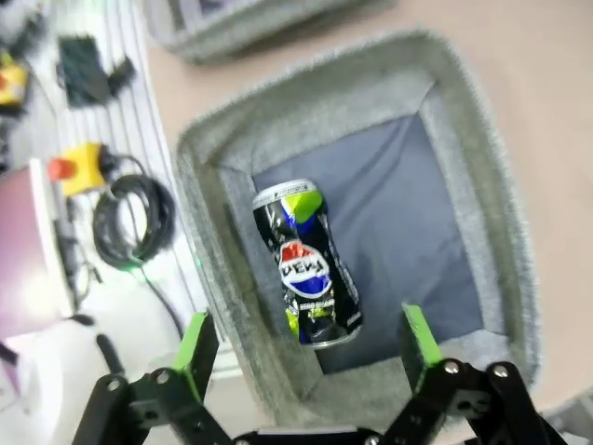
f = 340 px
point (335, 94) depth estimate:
27.2 centimetres
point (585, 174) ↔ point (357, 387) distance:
30.6 centimetres
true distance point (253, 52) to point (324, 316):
25.3 centimetres
